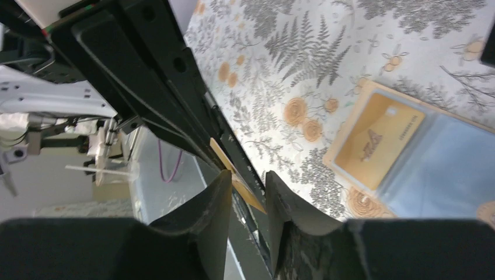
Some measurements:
the gold card at 389,121, width
Say it as you would aloud.
Answer:
five centimetres
Give me a length estimate for the gold card at 389,121. Say it as you would aloud.
Answer:
nine centimetres
